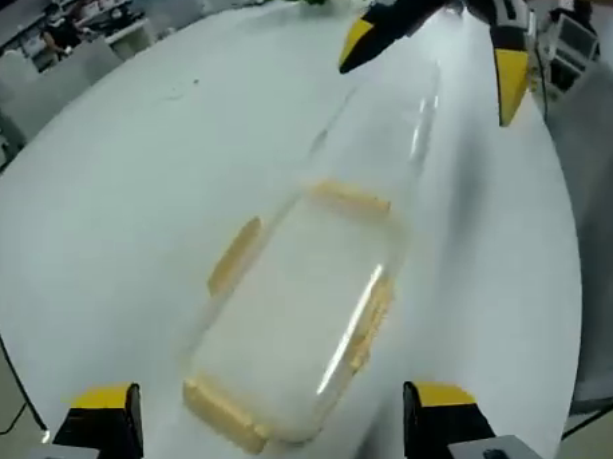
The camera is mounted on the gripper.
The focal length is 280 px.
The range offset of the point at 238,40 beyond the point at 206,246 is 35.4 cm.
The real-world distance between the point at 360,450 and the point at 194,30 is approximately 119.3 cm.
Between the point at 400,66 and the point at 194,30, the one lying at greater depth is the point at 194,30.
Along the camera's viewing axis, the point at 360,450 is 13.0 cm out.
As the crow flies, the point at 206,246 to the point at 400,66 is 42.0 cm.
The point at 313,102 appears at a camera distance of 33.9 cm.
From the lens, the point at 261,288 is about 19.9 cm away.
